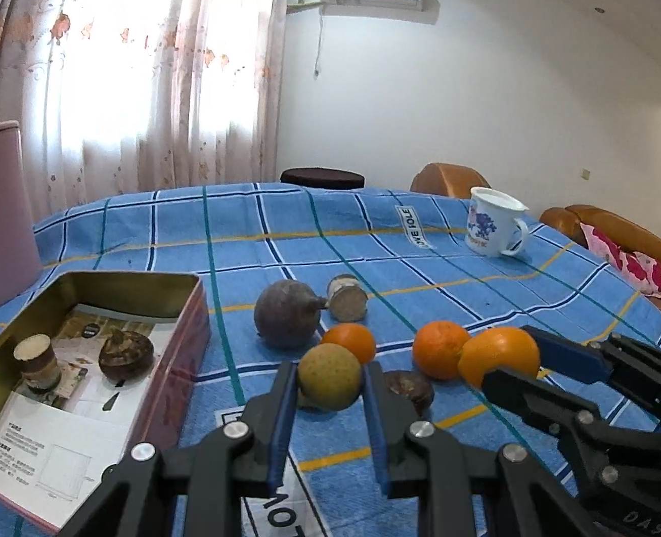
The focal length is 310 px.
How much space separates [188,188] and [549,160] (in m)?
2.941

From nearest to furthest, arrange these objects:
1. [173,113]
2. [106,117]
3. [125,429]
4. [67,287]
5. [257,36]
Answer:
[125,429], [67,287], [106,117], [173,113], [257,36]

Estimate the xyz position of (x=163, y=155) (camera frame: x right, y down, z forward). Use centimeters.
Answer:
(-75.7, -52.7, 119.8)

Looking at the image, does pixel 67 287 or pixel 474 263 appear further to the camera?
pixel 474 263

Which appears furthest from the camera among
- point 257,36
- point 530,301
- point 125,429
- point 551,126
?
point 551,126

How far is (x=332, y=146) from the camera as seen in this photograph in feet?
8.113

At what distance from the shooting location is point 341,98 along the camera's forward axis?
90.88 inches

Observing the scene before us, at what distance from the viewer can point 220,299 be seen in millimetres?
272

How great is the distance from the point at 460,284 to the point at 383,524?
0.292 meters

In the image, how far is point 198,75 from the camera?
50.63 inches

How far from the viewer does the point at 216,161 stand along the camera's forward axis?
5.601 feet

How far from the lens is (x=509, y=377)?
4.06 inches

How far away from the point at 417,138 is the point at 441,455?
2627 mm

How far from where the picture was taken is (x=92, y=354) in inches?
7.12

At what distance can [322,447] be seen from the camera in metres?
0.148

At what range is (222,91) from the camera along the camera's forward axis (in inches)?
63.56

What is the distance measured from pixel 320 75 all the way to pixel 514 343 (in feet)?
8.872

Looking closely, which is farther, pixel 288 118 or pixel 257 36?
pixel 288 118

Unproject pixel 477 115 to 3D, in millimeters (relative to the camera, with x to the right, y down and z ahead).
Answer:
(1215, -1304, 2155)

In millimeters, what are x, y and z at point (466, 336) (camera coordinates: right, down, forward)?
(99, 47, 205)

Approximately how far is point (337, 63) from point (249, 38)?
82.9 centimetres

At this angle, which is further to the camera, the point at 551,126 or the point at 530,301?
the point at 551,126

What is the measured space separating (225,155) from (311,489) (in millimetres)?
2007
